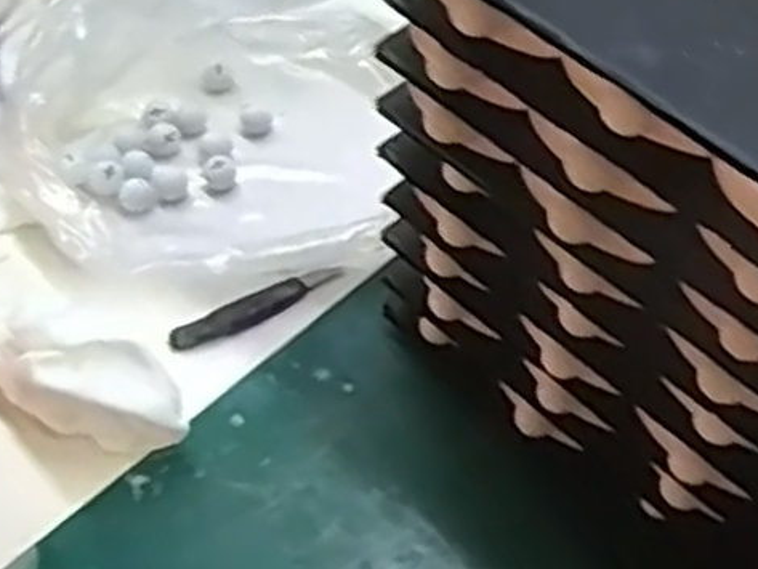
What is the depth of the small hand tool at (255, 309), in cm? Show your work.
Opposite edges: (170, 346), (343, 270)
Actual span parallel to the image plane ≈ 8.7 cm
Span in pixels = √((343 - 170)² + (346 - 270)²) = 189 px
Focal length ≈ 1100 px
Depth = focal length × actual span / span in pixels = 1100 × 8.7 / 189 = 50.6 cm
